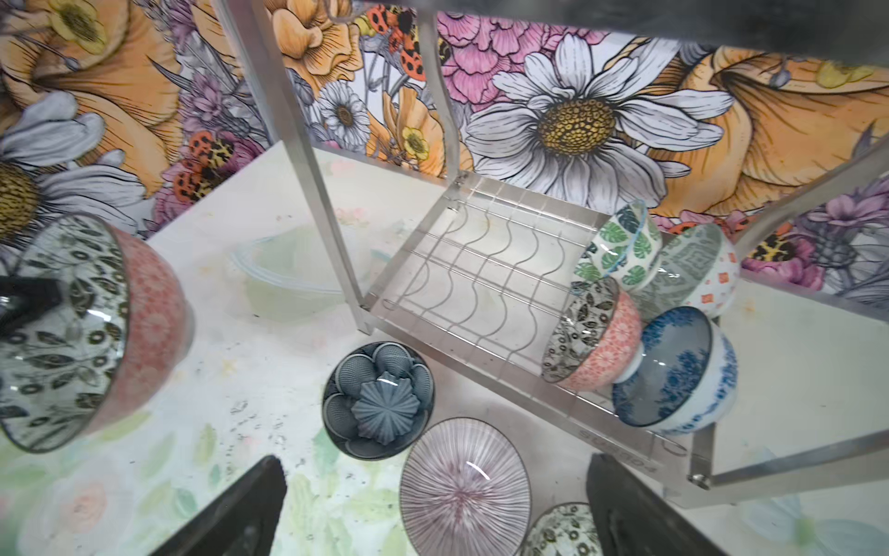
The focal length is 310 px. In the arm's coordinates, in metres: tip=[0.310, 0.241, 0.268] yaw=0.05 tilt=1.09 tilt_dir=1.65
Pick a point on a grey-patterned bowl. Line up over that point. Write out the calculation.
Grey-patterned bowl: at (378, 404)
Going straight down, the gripper lands at: (445, 515)
Gap right in the image ~ -0.075 m
Gap up in the image ~ 0.100 m
Image right, in the arm's axes = (cos(yaw), sin(yaw)) = (cos(0.05), sin(0.05)) = (0.999, 0.050)
Image up, in the arm's axes = (-sin(yaw), cos(yaw)) = (-0.050, 0.999)
Move = gap right * image right + gap up * image up = -0.075 * (0.999, 0.050) + 0.100 * (-0.050, 0.999) = (-0.080, 0.096) m
New position = tip + move = (0.310, 0.241) + (-0.080, 0.096) = (0.230, 0.337) m
Length of the move = sqrt((-0.080)**2 + 0.096**2) = 0.125 m
Lined up to begin with (within 0.02 m)? 0.125 >= 0.02, so no
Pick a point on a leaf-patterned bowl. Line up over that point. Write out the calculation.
Leaf-patterned bowl: at (631, 242)
Going straight down, the gripper lands at: (445, 515)
Gap right in the image ~ 0.197 m
Gap up in the image ~ 0.211 m
Image right, in the arm's axes = (cos(yaw), sin(yaw)) = (cos(0.05), sin(0.05)) = (0.999, 0.050)
Image up, in the arm's axes = (-sin(yaw), cos(yaw)) = (-0.050, 0.999)
Move = gap right * image right + gap up * image up = 0.197 * (0.999, 0.050) + 0.211 * (-0.050, 0.999) = (0.186, 0.221) m
New position = tip + move = (0.310, 0.241) + (0.186, 0.221) = (0.496, 0.462) m
Length of the move = sqrt(0.186**2 + 0.221**2) = 0.289 m
Lined up to begin with (within 0.02 m)? 0.289 >= 0.02, so no
